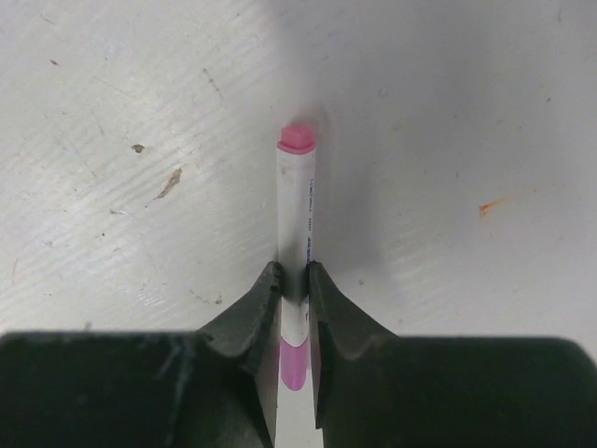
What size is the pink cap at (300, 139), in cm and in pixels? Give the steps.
Real span: about 1.1 cm
Endpoints: (281, 139), (313, 139)
Span in the image = 313 - 281 = 32 px
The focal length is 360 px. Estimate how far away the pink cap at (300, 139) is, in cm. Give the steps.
Depth = focal length * real span / span in the image = 360 * 1.1 / 32 = 12.4 cm
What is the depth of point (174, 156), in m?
0.129
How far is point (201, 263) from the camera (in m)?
0.151
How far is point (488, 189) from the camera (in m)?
0.132
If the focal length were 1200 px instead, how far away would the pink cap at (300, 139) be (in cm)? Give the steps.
Depth = focal length * real span / span in the image = 1200 * 1.1 / 32 = 41.2 cm
